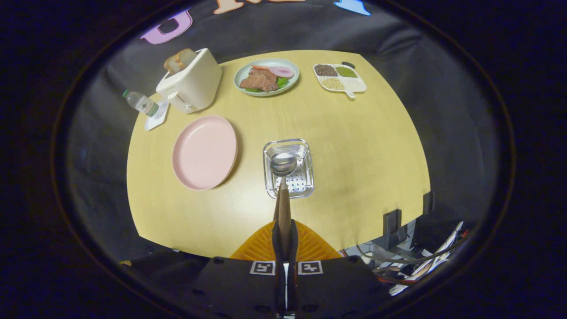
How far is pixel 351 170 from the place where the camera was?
1.098 ft

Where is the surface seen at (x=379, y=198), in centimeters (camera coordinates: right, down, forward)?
(24.8, 10.0, 32.0)

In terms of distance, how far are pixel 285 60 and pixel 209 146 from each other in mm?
412

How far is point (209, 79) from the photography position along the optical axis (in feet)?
1.056

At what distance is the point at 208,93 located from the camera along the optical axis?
0.336 meters

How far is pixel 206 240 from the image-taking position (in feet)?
0.991

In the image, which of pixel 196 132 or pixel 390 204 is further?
pixel 196 132

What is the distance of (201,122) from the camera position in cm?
35.0

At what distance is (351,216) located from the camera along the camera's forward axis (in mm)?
312

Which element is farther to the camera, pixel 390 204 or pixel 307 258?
pixel 390 204

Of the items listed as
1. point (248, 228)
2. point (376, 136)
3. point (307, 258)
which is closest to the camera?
point (307, 258)

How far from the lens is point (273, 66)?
1.298 feet

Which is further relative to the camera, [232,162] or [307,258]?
[232,162]

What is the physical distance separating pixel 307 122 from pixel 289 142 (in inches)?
6.06

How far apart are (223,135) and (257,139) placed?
0.094 m

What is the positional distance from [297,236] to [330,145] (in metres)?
0.288

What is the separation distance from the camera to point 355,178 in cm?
33.1

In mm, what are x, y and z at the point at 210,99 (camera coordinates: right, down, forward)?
(-231, -230, 356)

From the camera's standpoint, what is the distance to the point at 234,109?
1.220ft

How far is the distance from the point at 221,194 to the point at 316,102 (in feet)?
1.257

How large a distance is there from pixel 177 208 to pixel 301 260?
0.418 m

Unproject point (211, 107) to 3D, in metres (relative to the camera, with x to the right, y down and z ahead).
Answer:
(-0.236, -0.208, 0.376)

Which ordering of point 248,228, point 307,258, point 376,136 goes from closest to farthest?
1. point 307,258
2. point 248,228
3. point 376,136
